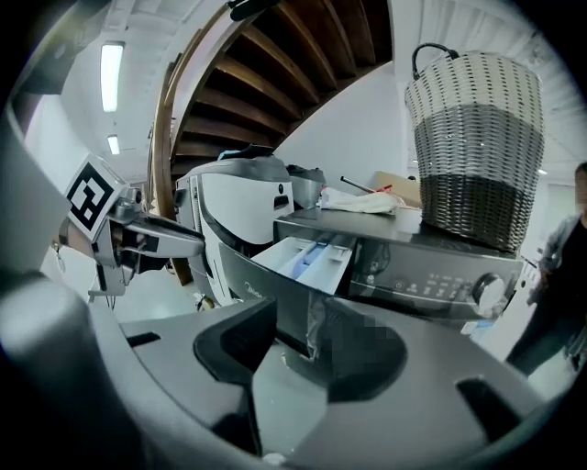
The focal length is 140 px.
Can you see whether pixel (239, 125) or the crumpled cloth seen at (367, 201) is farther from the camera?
pixel (239, 125)

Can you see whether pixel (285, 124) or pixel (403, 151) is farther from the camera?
pixel (285, 124)

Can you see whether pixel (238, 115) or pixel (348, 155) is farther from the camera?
pixel (348, 155)

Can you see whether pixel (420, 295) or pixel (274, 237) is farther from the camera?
pixel (274, 237)

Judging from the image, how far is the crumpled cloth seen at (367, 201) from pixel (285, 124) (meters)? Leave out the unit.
1.741

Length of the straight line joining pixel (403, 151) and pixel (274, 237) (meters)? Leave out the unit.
1.757

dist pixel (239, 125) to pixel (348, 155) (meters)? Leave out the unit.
1.273

